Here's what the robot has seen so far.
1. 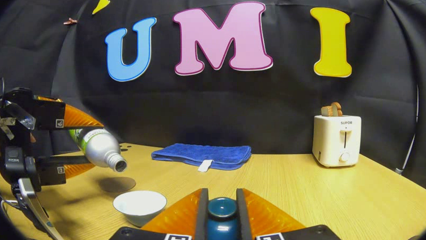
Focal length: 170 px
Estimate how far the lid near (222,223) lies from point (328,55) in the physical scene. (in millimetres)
606 mm

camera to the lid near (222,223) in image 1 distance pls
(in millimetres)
99 mm

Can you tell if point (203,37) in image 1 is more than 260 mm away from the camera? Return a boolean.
true

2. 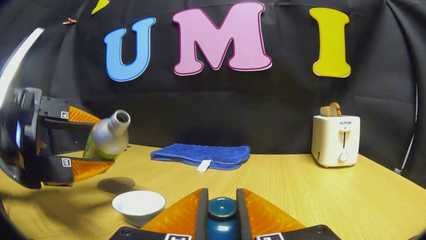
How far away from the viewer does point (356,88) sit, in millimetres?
432 mm

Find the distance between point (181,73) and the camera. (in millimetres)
661 mm

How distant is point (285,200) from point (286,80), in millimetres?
439 mm

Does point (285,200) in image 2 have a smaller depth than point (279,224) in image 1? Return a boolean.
false

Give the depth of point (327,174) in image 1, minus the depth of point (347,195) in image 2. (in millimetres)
121 mm

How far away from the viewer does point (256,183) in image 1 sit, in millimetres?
381 mm

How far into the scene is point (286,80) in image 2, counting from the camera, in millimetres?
534 mm

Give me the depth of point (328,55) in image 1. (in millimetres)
438 mm

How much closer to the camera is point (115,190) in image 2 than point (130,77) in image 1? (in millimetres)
412 mm

